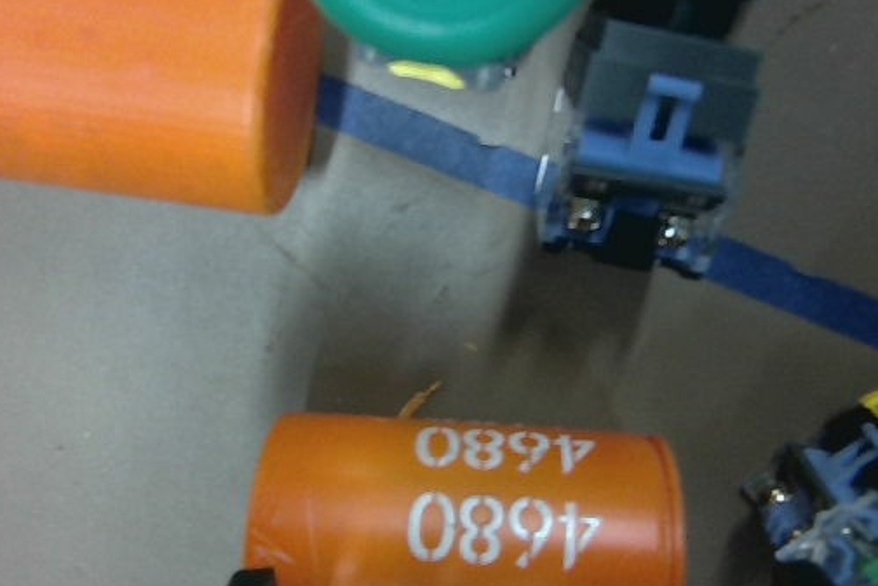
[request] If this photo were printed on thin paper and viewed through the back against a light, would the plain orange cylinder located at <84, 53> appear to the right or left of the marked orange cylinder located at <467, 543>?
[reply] right
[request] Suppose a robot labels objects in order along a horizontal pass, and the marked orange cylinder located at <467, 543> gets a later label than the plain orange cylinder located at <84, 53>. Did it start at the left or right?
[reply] left
